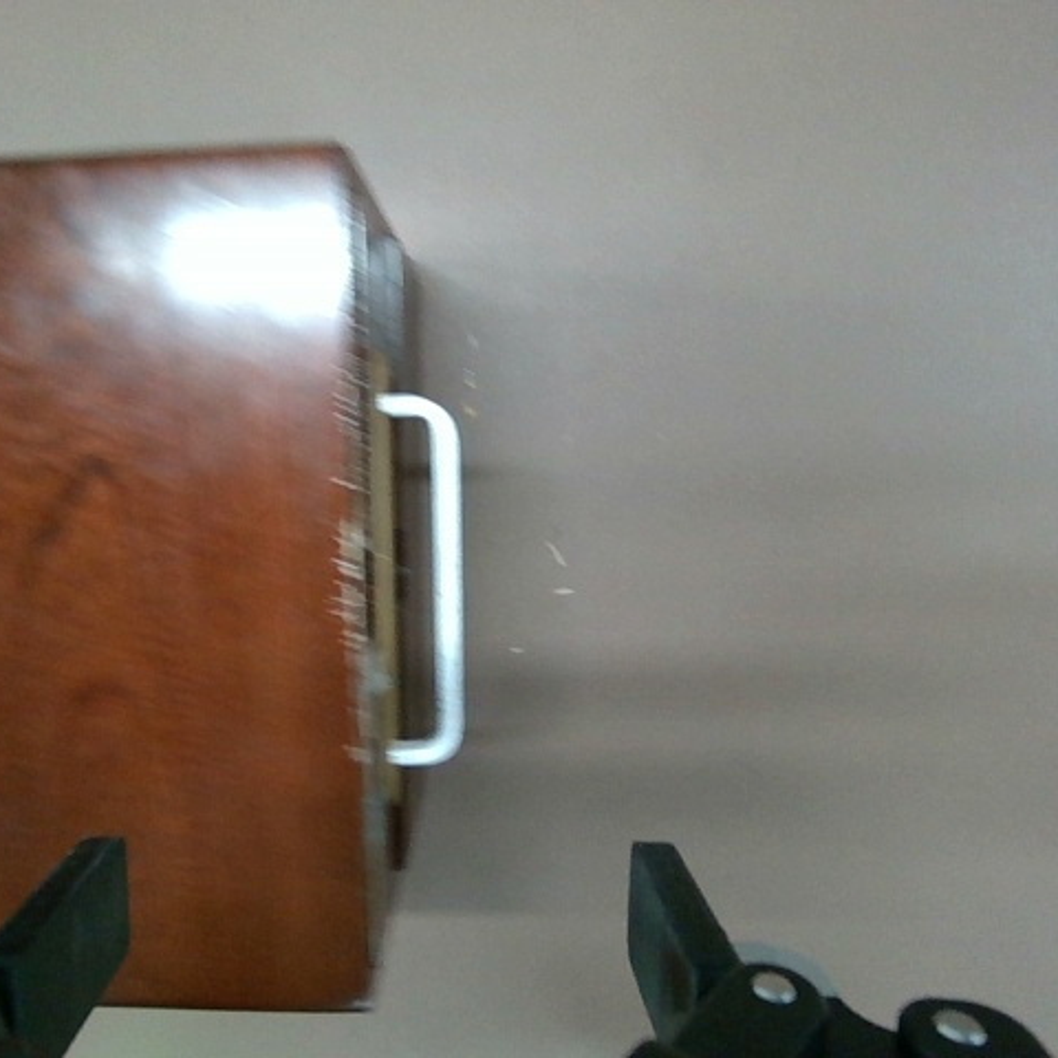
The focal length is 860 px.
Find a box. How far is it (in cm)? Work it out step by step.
Position in the image: (51, 549)
Endpoints: (83, 156), (110, 1004)
Apparent span = sqrt((110 - 83)^2 + (1004 - 156)^2) = 848 px
Actual span: about 33.9 cm
Distance = focal length * actual span / apparent span = 860 * 33.9 / 848 = 34.4 cm
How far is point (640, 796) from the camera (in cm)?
54.6
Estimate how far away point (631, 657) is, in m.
0.535
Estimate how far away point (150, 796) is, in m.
0.345
